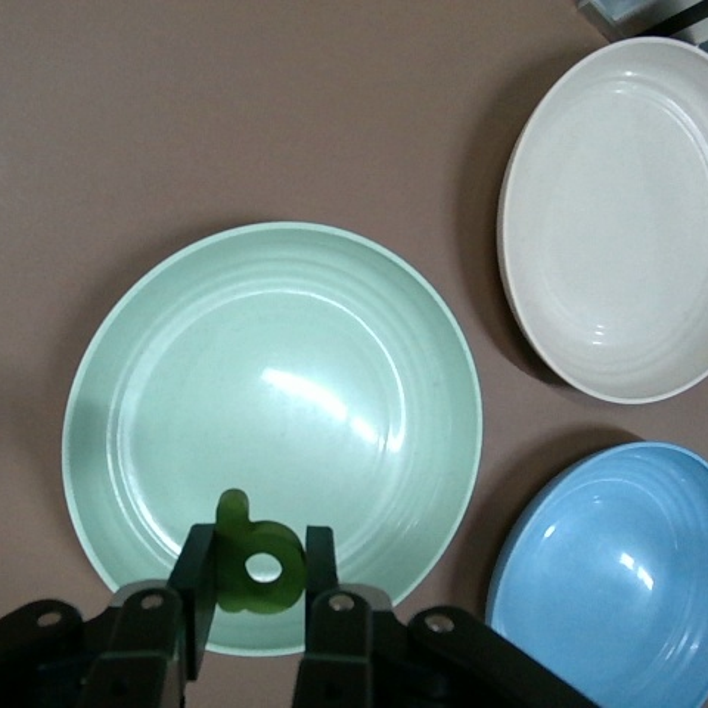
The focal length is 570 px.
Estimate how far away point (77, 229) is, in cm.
24.6
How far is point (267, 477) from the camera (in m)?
0.277
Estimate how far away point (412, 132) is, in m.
0.293
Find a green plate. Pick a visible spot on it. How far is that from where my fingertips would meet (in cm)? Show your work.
Where the fingertips would meet: pixel (260, 576), depth ~ 16.4 cm
Green plate: pixel (283, 365), depth ~ 27.5 cm
Ahead = object depth - fingertip depth = 27.5 - 16.4 = 11.1 cm
Right of the fingertips ~ 0.4 cm
Down from the fingertips ~ -6.0 cm
Straight-line distance = sqrt(ahead**2 + right**2 + down**2) = sqrt(11.1**2 + 0.4**2 + (-6.0)**2) = 12.6 cm
